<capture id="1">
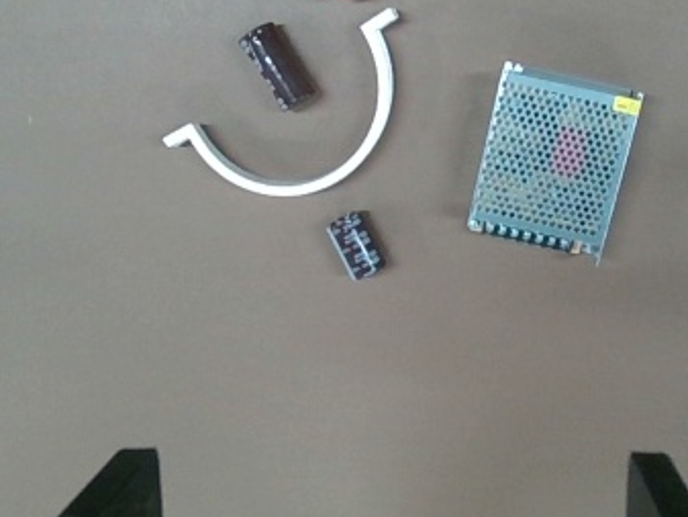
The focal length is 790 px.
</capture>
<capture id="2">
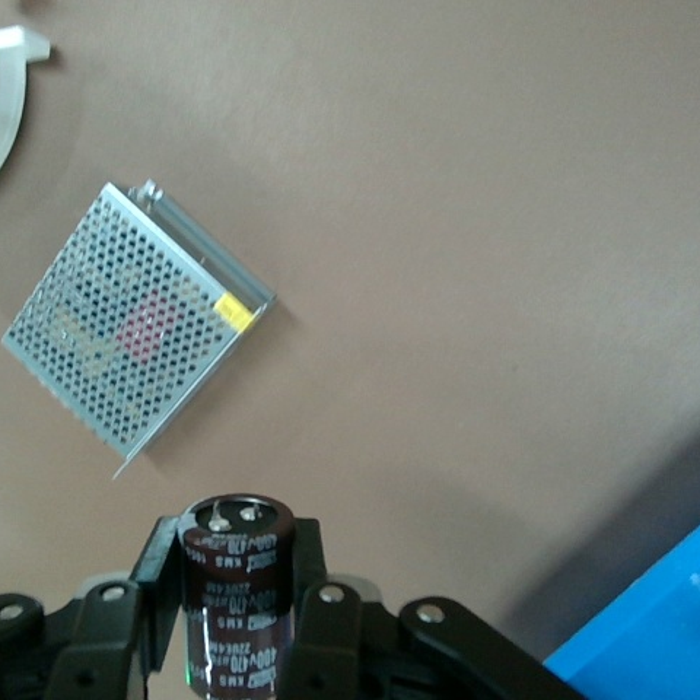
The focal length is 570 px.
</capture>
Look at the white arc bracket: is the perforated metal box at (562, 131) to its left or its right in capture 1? right
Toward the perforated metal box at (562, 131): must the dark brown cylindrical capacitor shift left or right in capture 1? right
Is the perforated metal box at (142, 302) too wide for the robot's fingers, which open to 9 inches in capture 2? No
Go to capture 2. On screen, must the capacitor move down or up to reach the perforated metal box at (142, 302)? up
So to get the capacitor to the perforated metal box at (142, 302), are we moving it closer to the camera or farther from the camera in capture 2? farther
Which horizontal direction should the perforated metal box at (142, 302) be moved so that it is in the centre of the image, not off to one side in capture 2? right
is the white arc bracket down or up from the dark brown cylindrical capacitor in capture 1 down
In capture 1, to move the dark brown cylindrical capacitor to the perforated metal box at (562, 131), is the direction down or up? down
